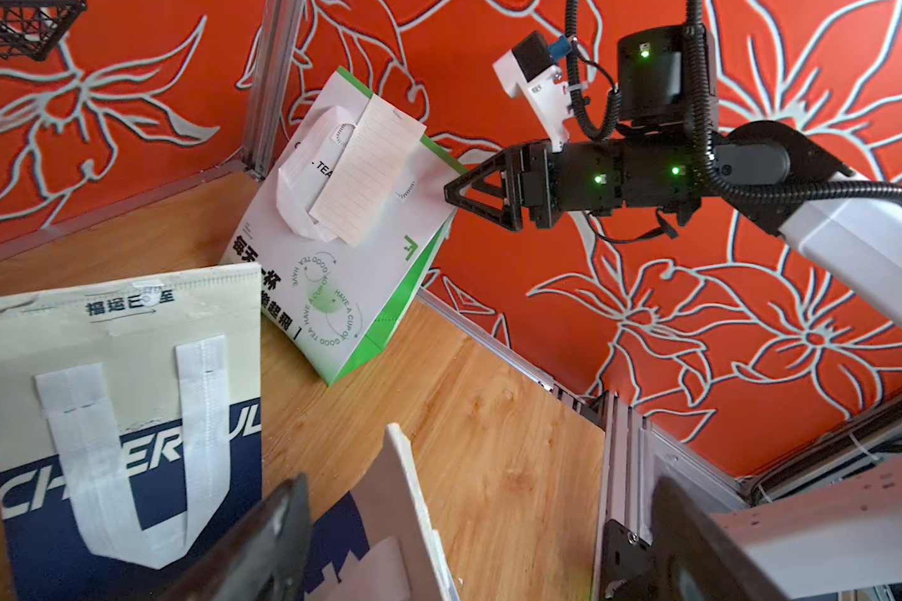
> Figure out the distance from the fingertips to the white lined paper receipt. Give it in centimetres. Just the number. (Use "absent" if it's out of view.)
39.2
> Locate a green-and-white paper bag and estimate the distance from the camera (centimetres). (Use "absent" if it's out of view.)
column 371, row 280, 44.8 cm
